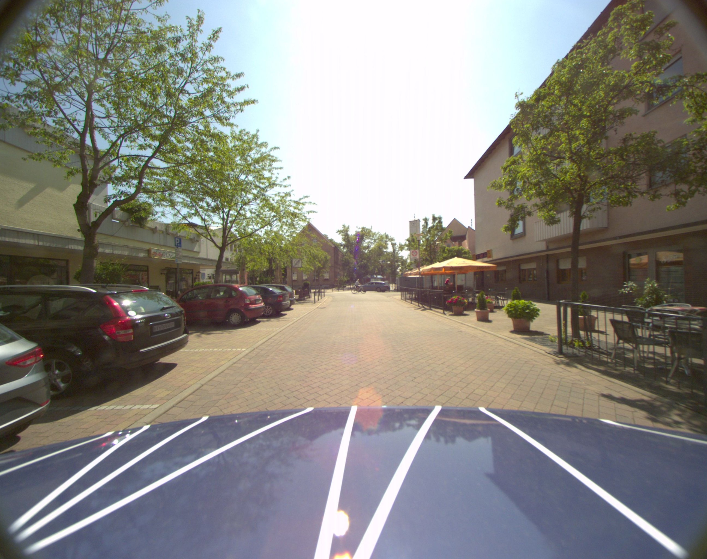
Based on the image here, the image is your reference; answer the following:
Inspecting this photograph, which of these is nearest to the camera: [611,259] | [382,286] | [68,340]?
[68,340]

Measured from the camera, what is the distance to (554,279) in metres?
14.0

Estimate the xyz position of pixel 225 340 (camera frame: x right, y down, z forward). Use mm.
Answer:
(-3731, 1682, 7185)

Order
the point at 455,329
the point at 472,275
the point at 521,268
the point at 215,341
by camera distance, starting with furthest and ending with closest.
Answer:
1. the point at 472,275
2. the point at 521,268
3. the point at 455,329
4. the point at 215,341

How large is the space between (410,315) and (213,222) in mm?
13917

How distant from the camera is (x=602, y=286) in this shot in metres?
11.0

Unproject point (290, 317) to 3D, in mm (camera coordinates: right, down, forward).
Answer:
(-3106, 1662, 11871)

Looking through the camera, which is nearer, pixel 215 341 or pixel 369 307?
pixel 215 341

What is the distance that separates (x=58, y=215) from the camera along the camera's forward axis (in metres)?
10.8

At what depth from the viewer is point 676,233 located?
7.92m

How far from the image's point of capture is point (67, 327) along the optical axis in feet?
11.1

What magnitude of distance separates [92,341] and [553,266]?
1834 cm

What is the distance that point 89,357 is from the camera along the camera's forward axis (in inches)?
128

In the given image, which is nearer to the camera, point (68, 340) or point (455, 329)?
point (68, 340)

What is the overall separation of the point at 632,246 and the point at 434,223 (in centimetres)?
1398

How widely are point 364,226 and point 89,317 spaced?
190 feet

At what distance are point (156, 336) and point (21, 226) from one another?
11.6m

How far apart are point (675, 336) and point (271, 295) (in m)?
11.2

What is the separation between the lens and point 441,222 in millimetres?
22532

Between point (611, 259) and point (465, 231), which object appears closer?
point (611, 259)

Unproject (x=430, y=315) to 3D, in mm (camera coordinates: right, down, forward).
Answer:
(3482, 1548, 11456)

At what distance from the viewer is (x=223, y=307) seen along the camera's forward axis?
8.57m

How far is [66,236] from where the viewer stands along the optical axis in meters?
11.1
